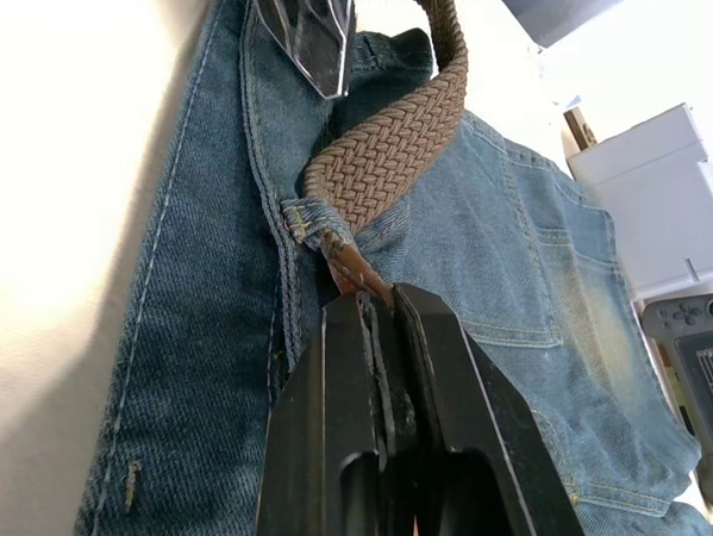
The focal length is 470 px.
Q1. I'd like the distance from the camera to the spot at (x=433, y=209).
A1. 22.6cm.

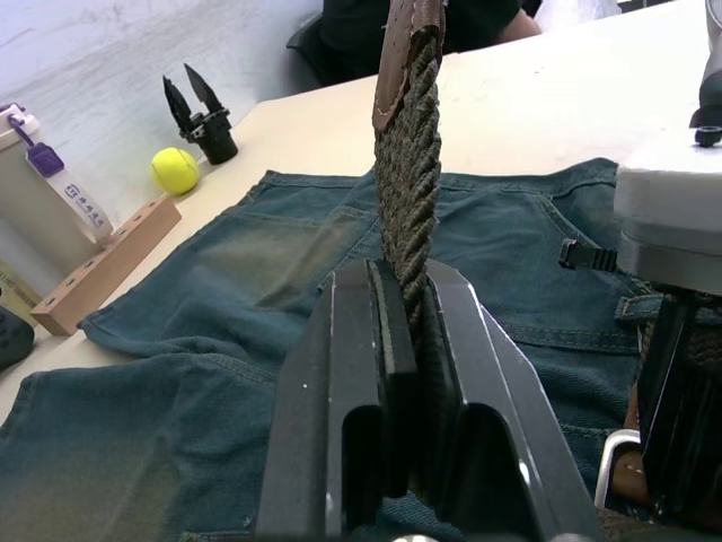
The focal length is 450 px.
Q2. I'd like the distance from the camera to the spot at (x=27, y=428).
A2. 34.1cm.

